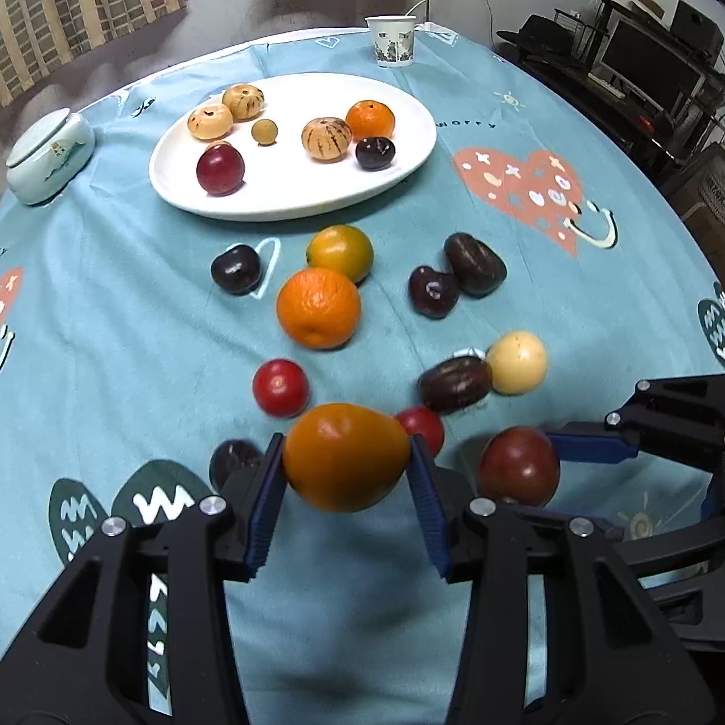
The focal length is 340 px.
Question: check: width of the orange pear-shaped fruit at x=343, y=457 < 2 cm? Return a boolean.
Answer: false

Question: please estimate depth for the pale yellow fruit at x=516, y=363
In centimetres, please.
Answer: about 16.7 cm

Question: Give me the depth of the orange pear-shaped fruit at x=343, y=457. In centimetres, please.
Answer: about 9.6 cm

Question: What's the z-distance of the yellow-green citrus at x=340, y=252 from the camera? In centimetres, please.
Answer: about 19.1 cm

